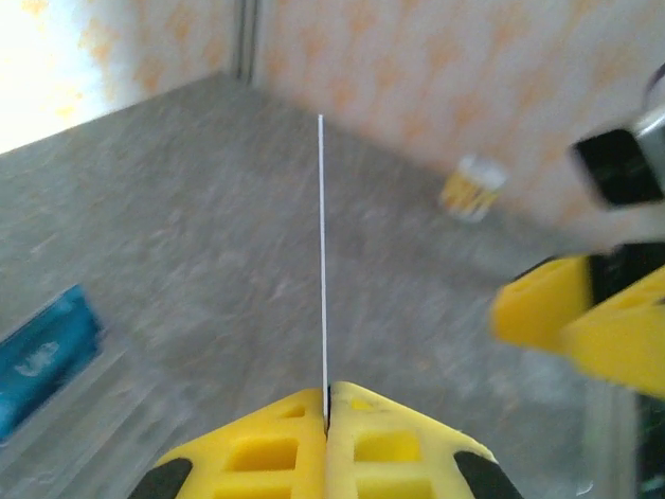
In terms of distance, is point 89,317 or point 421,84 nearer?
point 89,317

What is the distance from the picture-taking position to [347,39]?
677 millimetres

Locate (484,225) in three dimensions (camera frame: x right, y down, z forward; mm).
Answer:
(219, -35, 602)

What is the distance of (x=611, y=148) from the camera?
0.654ft

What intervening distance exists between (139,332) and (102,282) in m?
0.070

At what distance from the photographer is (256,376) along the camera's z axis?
1.205 ft

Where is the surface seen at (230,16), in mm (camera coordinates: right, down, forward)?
(-177, -403, 716)

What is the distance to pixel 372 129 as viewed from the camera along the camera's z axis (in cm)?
74.3

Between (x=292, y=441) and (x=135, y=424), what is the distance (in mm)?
304

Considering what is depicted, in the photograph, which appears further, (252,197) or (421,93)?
(421,93)

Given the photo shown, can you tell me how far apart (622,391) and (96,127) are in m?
0.708

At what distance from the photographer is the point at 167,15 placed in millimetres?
606

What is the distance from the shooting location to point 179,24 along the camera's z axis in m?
0.632

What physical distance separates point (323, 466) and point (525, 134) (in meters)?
0.661

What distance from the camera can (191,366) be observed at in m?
0.360

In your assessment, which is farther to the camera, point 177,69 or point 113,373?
point 177,69

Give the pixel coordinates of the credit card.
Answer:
(322,262)

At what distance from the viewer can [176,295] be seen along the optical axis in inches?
16.04
